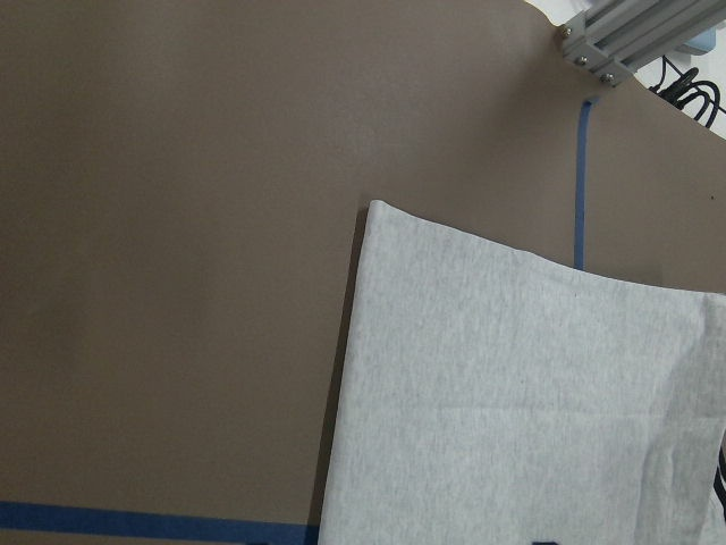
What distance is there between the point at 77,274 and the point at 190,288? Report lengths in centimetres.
4.9 cm

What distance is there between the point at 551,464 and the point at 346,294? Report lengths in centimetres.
17.9 cm

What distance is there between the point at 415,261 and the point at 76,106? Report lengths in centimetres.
19.7 cm

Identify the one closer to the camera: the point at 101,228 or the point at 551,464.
the point at 101,228

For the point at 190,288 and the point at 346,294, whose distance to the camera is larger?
the point at 346,294

